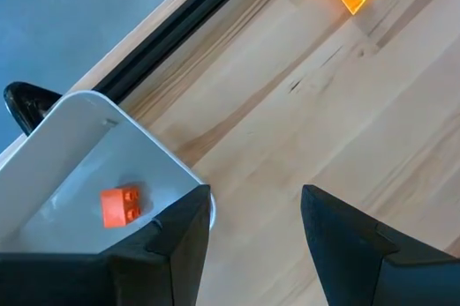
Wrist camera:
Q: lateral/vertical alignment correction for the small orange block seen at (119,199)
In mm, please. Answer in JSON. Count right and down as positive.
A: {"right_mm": -109, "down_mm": 68}
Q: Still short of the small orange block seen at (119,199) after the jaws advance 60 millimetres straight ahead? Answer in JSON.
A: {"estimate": true}
